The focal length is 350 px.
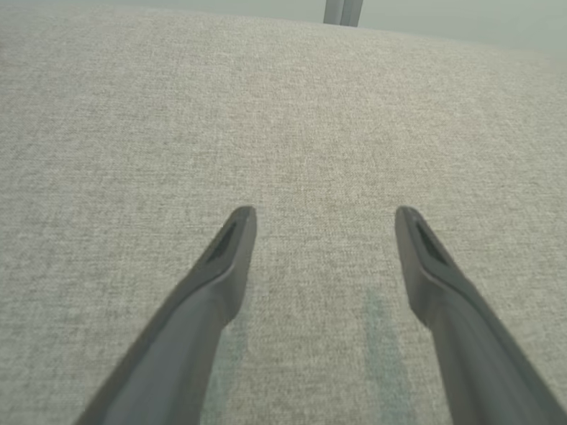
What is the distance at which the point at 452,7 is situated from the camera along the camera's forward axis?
0.612m

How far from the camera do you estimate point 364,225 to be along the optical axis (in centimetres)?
14.5

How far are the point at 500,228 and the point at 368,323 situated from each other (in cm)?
8.0

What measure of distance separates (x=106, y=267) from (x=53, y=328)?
24 mm

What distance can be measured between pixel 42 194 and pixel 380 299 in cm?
13.8

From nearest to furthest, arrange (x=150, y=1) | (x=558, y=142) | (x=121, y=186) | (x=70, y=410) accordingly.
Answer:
(x=70, y=410) < (x=121, y=186) < (x=558, y=142) < (x=150, y=1)

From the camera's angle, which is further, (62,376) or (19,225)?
(19,225)

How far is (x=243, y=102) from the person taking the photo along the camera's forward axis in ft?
0.645

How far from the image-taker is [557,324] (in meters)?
0.123

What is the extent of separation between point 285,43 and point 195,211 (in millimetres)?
177

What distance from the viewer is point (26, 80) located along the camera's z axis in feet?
0.643

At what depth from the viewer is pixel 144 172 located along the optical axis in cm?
15.6

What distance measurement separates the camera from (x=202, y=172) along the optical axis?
159 mm

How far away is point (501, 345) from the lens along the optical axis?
61 millimetres

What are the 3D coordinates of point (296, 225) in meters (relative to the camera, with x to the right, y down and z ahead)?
(0.005, 0.005, 0.143)

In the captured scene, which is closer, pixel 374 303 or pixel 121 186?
pixel 374 303

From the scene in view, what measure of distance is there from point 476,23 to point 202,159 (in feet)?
2.342

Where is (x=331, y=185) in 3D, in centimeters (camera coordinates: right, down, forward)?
(2.2, -1.2, 15.9)

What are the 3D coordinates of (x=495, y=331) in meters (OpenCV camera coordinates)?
(0.041, 0.023, 0.064)

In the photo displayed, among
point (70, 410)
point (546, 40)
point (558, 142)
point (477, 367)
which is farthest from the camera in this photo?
point (546, 40)

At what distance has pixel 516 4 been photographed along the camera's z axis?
60.7cm

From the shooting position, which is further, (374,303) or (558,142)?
(558,142)

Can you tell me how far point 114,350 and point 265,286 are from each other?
50mm
